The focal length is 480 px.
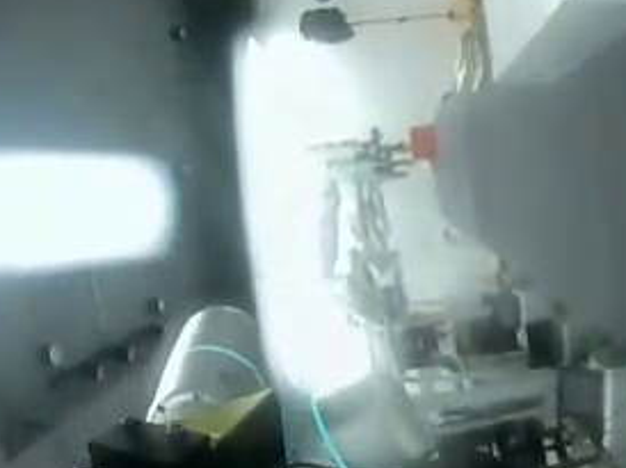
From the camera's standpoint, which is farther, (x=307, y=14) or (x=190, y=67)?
(x=190, y=67)

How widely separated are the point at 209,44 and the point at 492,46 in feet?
16.038

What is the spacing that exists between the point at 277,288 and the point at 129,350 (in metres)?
1.843

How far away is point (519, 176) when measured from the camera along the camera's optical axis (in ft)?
3.271

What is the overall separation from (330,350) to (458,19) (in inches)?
139.57

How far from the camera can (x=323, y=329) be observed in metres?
4.749

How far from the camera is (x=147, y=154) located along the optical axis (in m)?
4.215

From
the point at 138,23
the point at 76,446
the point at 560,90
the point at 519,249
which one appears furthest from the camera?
the point at 138,23

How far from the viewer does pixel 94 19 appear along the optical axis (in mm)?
3320

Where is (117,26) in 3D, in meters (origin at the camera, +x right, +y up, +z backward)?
(-1.790, 1.697, -3.649)

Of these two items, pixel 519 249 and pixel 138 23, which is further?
pixel 138 23

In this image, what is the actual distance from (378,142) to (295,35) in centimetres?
357.1

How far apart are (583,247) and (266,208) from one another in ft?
14.291

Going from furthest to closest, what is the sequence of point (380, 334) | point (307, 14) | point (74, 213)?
point (307, 14) > point (74, 213) > point (380, 334)

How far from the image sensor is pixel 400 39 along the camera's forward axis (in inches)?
176.58

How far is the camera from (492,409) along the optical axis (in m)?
2.006

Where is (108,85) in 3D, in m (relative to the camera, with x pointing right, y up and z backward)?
(-1.759, 1.164, -3.620)

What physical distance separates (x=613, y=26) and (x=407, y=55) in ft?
14.459

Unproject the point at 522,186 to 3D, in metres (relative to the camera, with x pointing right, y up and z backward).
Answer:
(0.455, 0.108, -0.987)

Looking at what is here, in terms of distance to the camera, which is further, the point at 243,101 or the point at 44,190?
the point at 243,101

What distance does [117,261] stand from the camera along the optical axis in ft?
12.034

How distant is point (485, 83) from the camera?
1285mm

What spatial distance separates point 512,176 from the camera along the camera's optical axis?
107.9 centimetres
